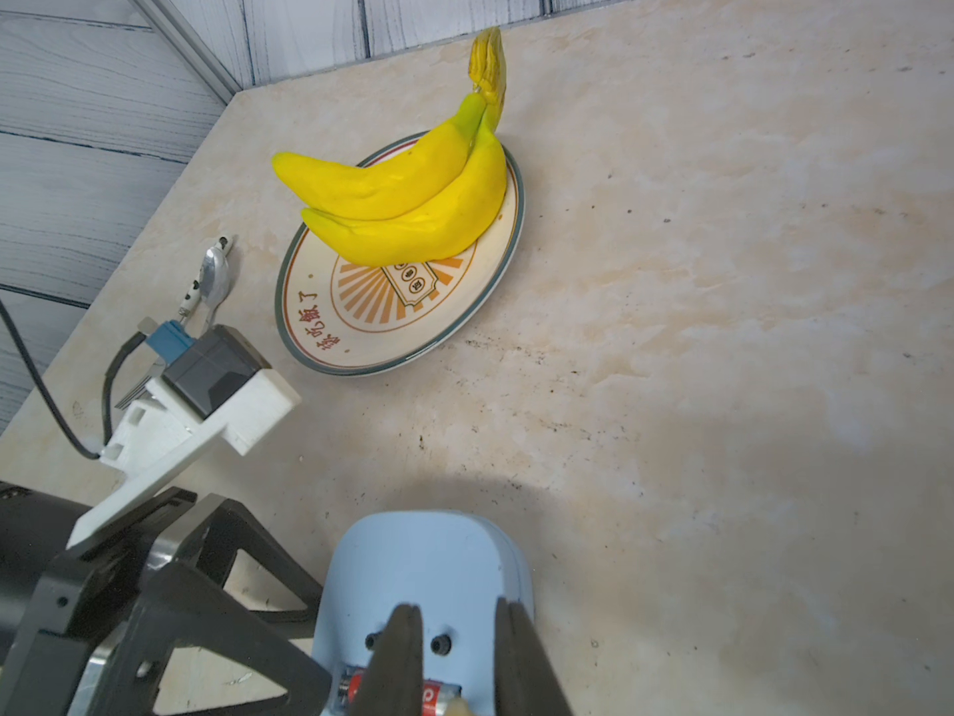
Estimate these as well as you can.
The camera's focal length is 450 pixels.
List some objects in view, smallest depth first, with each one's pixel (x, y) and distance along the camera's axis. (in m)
yellow banana: [391, 188], 0.266 m
yellow banana: [451, 220], 0.270 m
round plate: [335, 316], 0.323 m
metal spoon: [215, 280], 0.408 m

